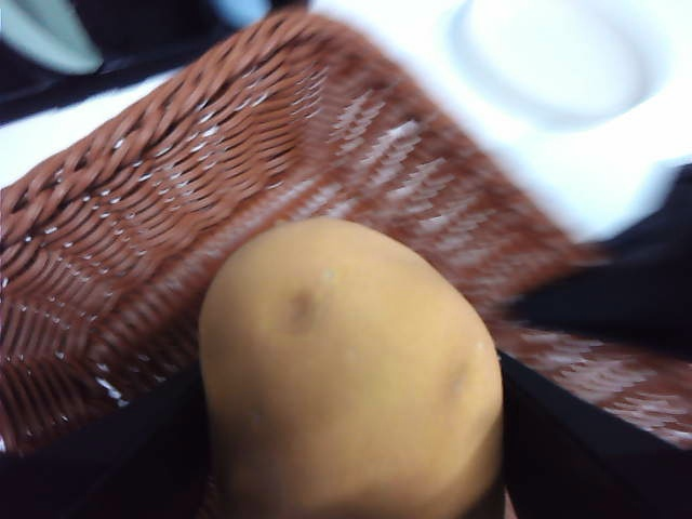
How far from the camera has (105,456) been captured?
3.78 inches

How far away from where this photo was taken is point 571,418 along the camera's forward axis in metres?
0.105

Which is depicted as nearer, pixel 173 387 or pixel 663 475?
pixel 663 475

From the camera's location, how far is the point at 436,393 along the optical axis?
3.88 inches

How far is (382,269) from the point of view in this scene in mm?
106

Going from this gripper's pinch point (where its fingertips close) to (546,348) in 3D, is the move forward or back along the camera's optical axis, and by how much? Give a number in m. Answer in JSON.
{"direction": "forward", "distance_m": 0.147}

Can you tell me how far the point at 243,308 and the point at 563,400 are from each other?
7.4 centimetres

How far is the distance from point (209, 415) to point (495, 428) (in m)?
0.065

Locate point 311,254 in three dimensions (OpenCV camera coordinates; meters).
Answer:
(-0.009, -0.001, 0.106)

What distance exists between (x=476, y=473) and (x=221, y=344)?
0.060m

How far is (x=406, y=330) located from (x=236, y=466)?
46 millimetres

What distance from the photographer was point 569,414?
107 millimetres

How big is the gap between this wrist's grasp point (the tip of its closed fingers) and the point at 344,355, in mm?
39

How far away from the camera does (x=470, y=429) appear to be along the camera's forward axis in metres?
0.103

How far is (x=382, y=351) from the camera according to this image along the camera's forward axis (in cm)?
9.6

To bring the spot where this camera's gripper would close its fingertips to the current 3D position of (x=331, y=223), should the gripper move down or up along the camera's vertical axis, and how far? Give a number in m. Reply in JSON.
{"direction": "up", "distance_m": 0.036}

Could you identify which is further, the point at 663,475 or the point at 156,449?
the point at 156,449

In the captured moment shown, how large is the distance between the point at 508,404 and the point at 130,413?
8.8 cm

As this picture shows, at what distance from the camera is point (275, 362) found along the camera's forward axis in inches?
3.81

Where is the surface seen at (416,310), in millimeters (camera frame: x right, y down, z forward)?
(13, 11, 103)

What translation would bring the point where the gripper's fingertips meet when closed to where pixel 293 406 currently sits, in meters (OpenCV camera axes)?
(-0.012, 0.001, -0.038)

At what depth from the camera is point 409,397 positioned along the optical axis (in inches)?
3.78

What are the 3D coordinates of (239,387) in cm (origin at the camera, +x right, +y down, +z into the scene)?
(-2.3, 2.6, 10.0)

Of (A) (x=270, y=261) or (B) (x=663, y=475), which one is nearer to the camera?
(B) (x=663, y=475)

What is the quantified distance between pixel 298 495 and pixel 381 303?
0.040m
